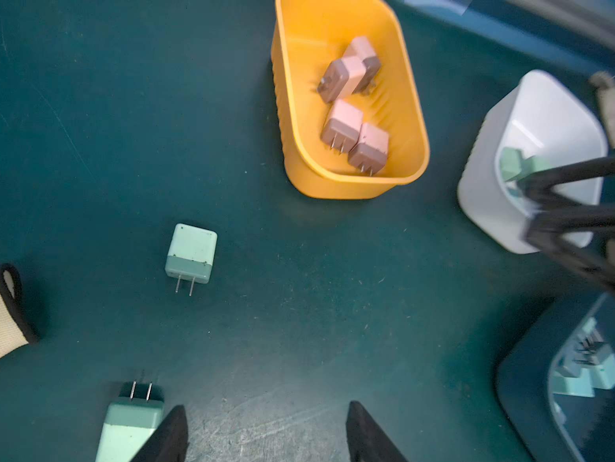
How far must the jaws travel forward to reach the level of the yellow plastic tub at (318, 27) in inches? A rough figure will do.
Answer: Roughly 15 inches ahead of the tips.
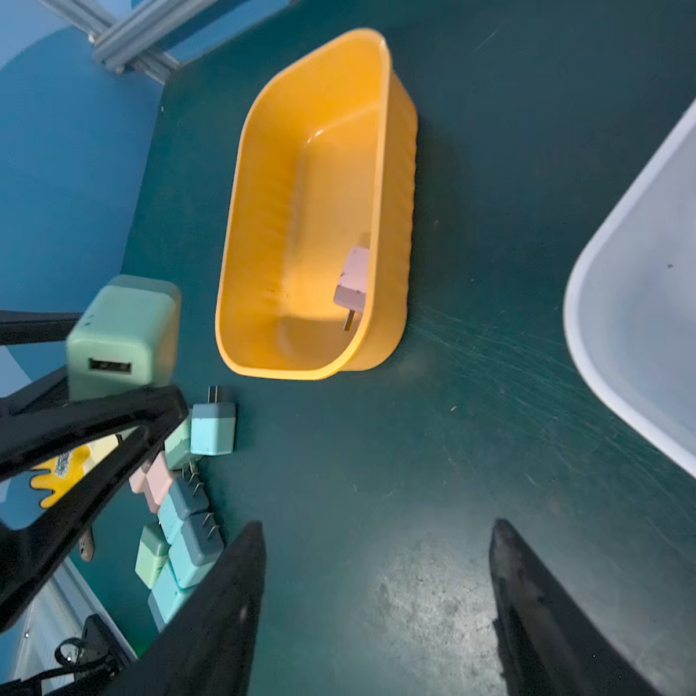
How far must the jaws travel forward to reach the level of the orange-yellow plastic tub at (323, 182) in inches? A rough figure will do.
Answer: Roughly 13 inches ahead of the tips.
